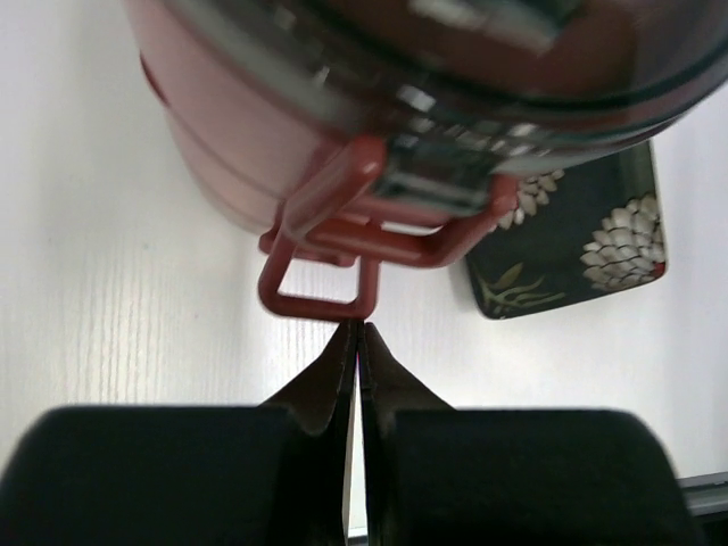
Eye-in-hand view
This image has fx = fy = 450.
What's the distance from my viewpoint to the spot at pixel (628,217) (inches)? ~14.7 in
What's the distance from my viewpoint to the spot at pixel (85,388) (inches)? ~10.4 in
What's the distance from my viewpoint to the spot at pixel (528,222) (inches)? ~13.8 in
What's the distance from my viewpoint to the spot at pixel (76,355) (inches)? ~10.3 in
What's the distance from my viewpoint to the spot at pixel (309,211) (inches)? ~3.3 in
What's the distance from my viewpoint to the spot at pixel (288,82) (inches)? ~2.5 in
